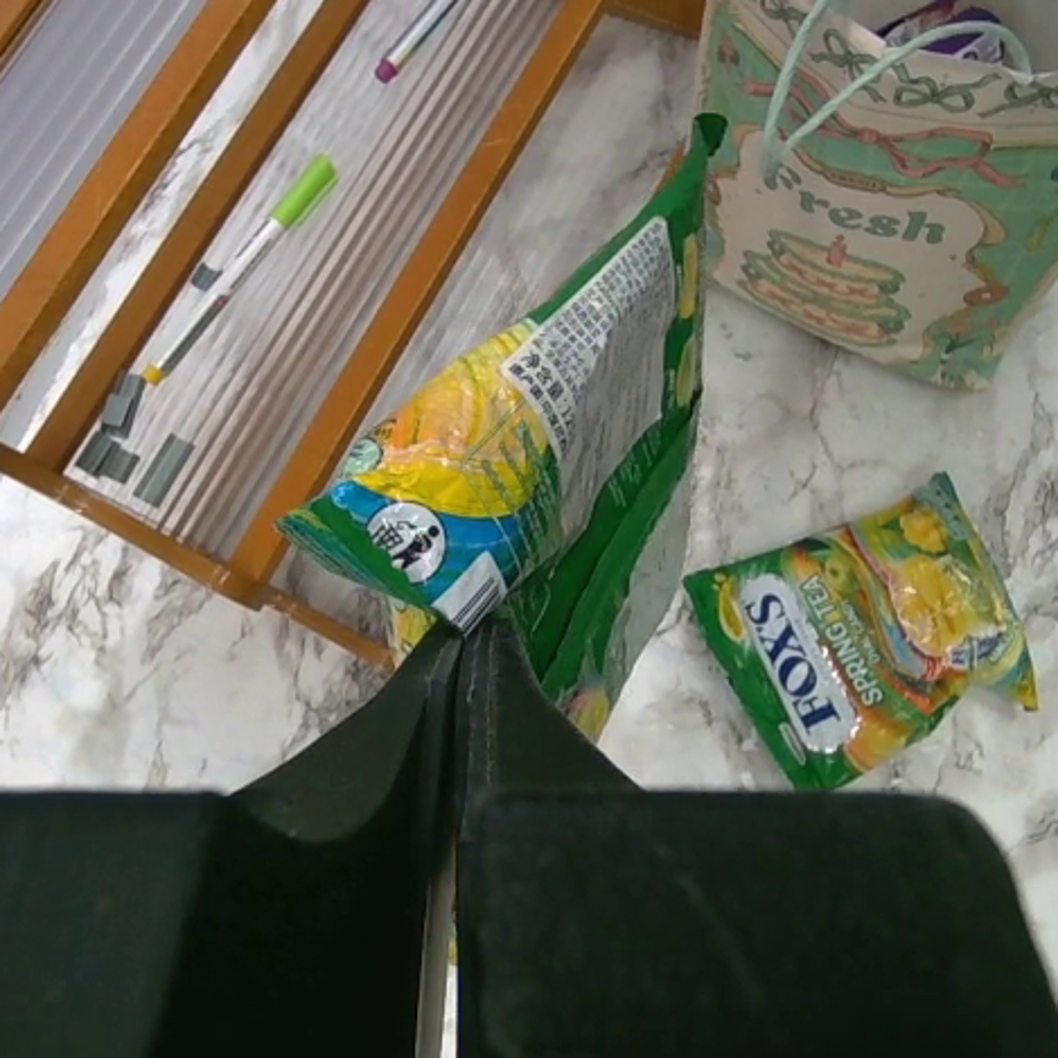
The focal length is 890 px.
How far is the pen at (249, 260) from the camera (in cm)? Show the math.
Physical span: about 14.0 cm
Edges: (151, 382), (330, 161)
Span in the image = sqrt((330 - 151)^2 + (382 - 161)^2) = 284 px
Distance = focal length * physical span / span in the image = 890 * 14.0 / 284 = 43.9 cm
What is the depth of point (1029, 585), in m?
0.481
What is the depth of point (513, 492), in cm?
13.6
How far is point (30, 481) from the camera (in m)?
0.379
